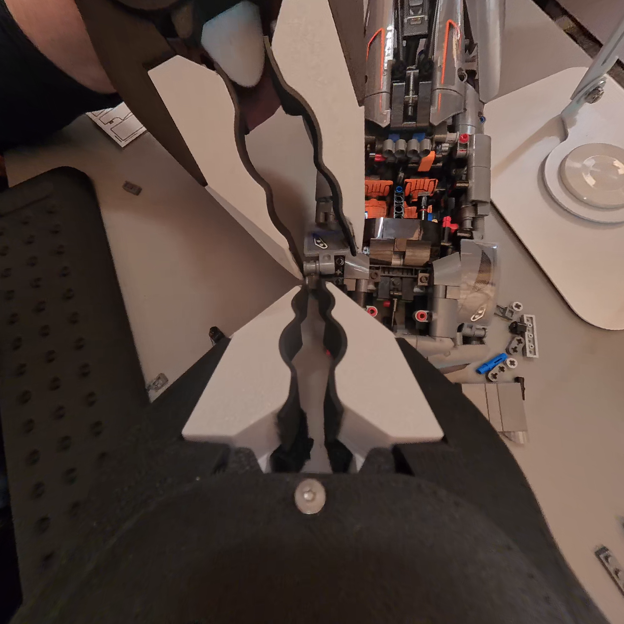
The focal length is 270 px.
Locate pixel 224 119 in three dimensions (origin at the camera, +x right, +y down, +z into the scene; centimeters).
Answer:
(-3.5, -7.7, 10.7)

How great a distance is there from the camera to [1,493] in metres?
0.216

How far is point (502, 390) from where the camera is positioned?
0.186 metres

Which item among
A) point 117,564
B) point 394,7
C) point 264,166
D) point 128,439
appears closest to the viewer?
point 117,564

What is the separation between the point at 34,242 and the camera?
0.744 feet

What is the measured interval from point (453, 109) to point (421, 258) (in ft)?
0.327

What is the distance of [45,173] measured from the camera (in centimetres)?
24.5

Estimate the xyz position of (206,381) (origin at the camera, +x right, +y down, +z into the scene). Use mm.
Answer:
(-31, 20, 77)

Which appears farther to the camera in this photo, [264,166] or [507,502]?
[264,166]

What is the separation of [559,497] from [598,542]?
3.1cm

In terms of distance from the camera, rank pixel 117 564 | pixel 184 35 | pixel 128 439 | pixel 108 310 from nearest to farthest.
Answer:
1. pixel 117 564
2. pixel 128 439
3. pixel 184 35
4. pixel 108 310

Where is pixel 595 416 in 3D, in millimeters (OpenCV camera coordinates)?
(199, 74, 186)

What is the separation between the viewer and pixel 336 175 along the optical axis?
120mm

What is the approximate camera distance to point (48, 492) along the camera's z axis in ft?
0.583

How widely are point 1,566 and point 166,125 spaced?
36.5 cm

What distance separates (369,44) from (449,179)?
0.343 feet

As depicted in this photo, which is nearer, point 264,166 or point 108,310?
point 108,310

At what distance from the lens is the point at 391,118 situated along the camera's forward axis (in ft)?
0.575

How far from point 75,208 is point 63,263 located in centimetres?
5.6

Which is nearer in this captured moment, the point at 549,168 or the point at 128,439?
the point at 128,439

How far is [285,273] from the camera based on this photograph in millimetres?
229

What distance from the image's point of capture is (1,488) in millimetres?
218

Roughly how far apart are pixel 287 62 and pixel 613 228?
280 millimetres
